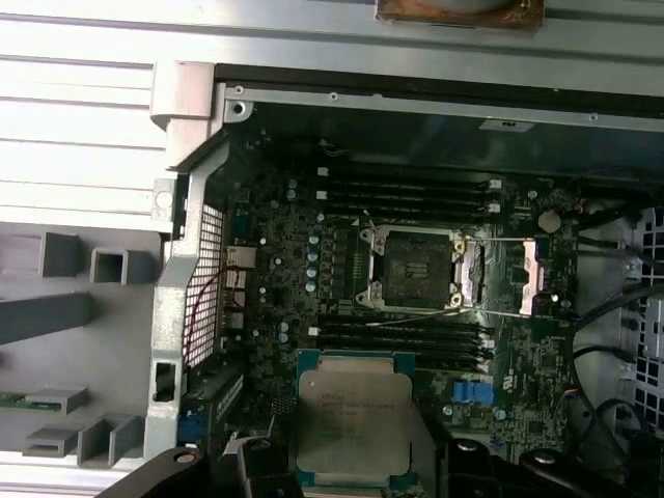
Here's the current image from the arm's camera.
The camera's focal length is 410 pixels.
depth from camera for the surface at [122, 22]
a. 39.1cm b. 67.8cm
a
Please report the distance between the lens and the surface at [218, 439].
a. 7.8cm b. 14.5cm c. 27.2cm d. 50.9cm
c
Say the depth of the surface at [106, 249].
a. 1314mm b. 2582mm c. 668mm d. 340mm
d
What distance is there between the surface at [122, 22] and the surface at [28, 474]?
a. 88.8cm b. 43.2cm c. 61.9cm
b
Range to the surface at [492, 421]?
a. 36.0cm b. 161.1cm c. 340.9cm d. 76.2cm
a
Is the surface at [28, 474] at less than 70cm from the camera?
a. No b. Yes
b
